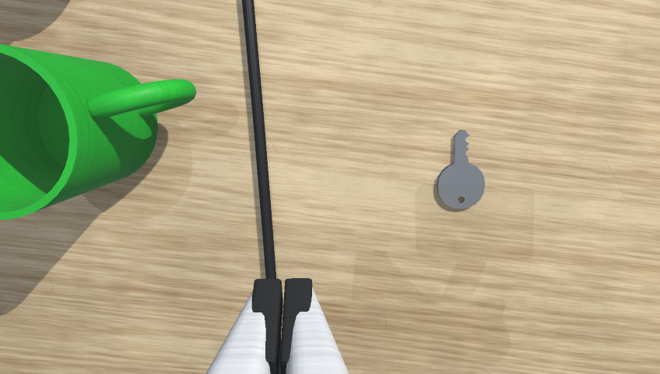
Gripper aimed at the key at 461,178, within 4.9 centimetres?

no

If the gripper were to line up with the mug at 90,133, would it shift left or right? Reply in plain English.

Compared with the jaws, the mug at 90,133 is off to the left.

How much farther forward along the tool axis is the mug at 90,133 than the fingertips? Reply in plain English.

The approach depth from the fingertips to the mug at 90,133 is about 77 millimetres.

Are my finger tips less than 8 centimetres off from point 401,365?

no

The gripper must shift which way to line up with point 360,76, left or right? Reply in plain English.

The lateral correction needed for point 360,76 is to the right.

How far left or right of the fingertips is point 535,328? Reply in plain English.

The TCP must translate sideways to align with point 535,328, by 143 millimetres right.

